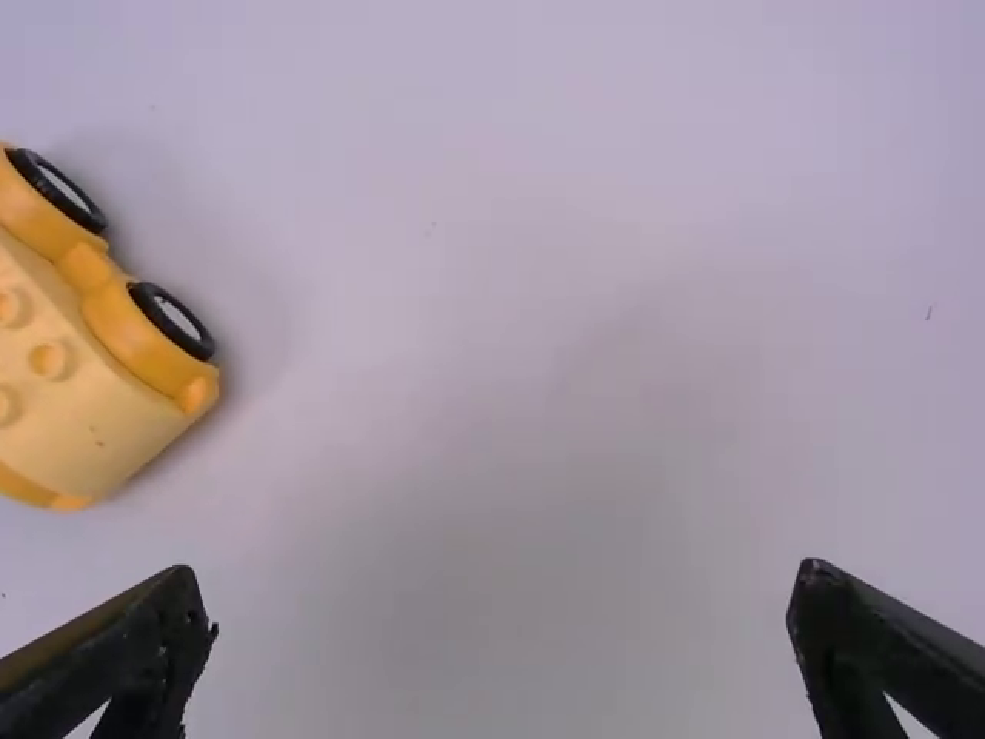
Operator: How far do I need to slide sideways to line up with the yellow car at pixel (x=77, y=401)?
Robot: 97 millimetres left.
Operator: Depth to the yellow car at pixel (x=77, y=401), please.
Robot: 137 millimetres.
